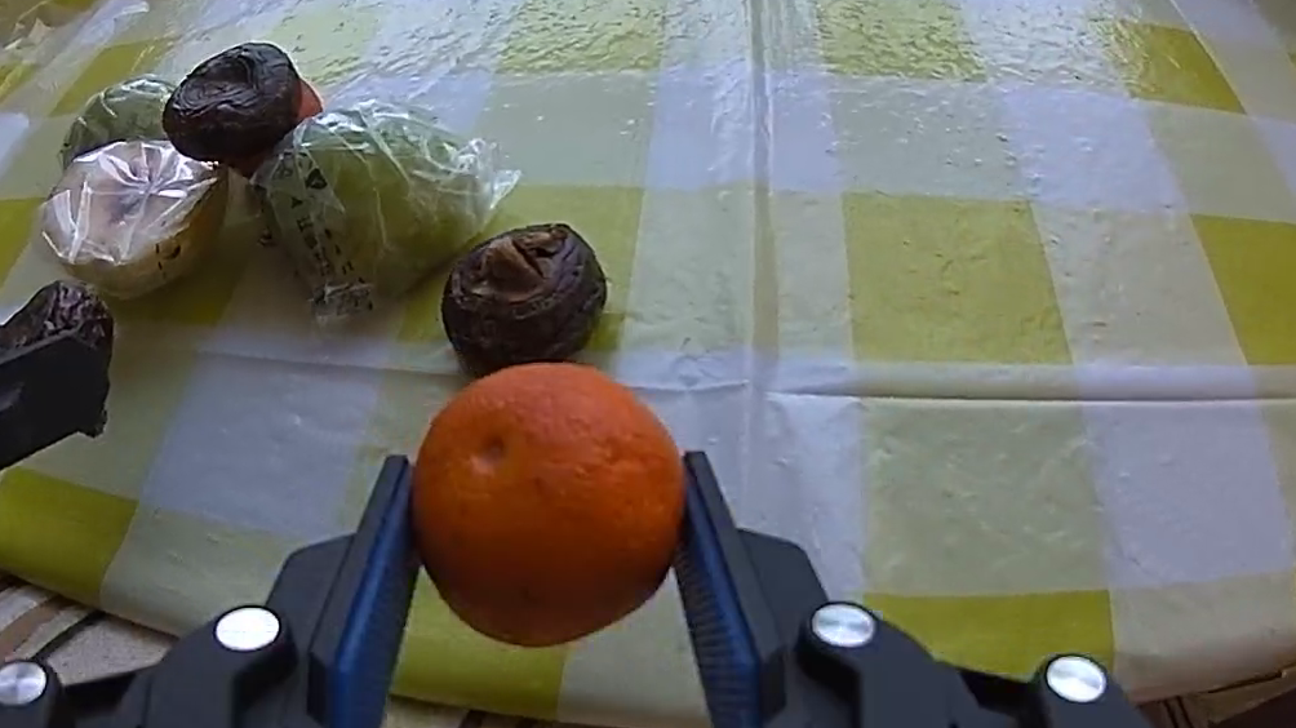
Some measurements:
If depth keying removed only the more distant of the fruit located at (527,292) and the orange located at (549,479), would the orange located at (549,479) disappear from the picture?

no

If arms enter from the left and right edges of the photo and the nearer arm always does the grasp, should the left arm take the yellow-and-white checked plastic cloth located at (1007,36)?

no

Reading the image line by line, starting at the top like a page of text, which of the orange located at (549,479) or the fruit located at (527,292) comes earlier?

the fruit

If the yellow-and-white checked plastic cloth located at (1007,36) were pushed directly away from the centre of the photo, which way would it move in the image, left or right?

right

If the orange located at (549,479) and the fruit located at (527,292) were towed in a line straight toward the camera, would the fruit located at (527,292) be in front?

no

